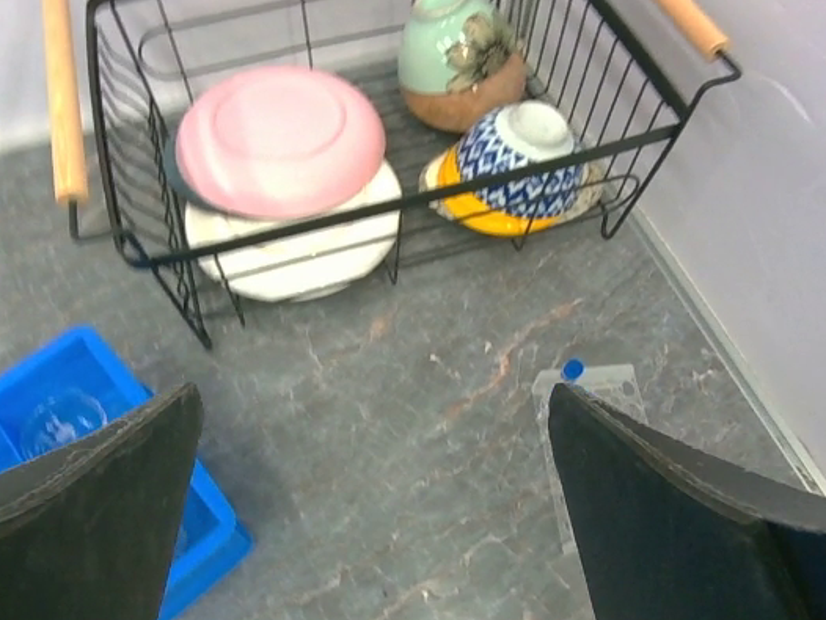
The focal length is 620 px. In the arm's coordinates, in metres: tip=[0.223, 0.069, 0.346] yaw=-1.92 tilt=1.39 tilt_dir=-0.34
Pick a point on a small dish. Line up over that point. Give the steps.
Small dish: pixel (512, 137)
Spot straight below the gripper: (396, 581)
Error right in the picture ≈ 0.103 m
Error up in the picture ≈ 0.323 m
Picture right, in the arm's axes = (cos(yaw), sin(yaw)) = (cos(-1.92), sin(-1.92)) = (-0.342, -0.940)
Picture up, in the arm's axes = (-sin(yaw), cos(yaw)) = (0.940, -0.342)
Move = error right × picture right + error up × picture up = 0.103 × (-0.342, -0.940) + 0.323 × (0.940, -0.342) = (0.268, -0.207) m
Target = tip + move = (0.223, 0.069) + (0.268, -0.207) = (0.491, -0.138) m
Distance to move = √(0.268² + (-0.207)²) = 0.339 m
Lined up already (within 0.02 m)? 0.339 ≥ 0.02, so no
